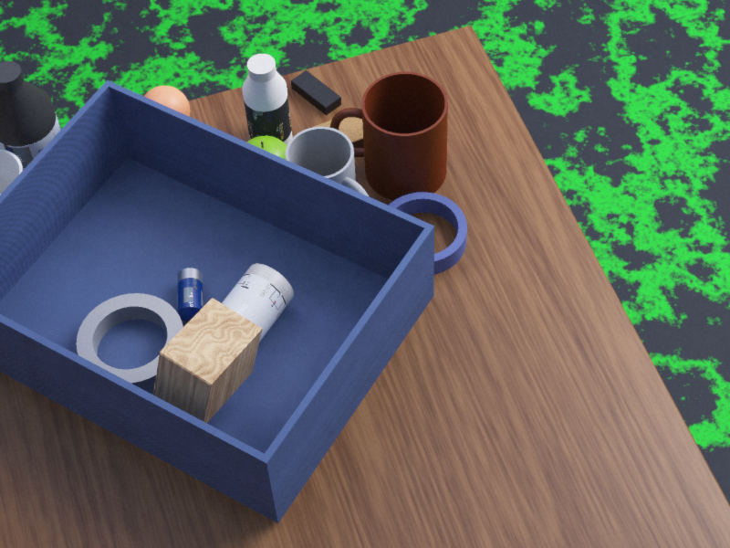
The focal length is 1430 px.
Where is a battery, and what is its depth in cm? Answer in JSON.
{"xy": [189, 292], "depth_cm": 146.9}
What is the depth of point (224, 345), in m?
1.327
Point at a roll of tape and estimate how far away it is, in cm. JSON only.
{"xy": [122, 313], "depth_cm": 147.1}
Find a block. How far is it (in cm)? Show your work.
Position in the image: (207, 361)
Edge pixels: (169, 403), (244, 318)
Span in the image = sqrt((244 - 169)^2 + (403 - 318)^2) = 113 px
True span ≈ 10.6 cm
Distance = focal length * true span / span in the image = 1430 * 10.6 / 113 = 134.1 cm
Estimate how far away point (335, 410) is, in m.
1.358
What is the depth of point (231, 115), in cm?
164.8
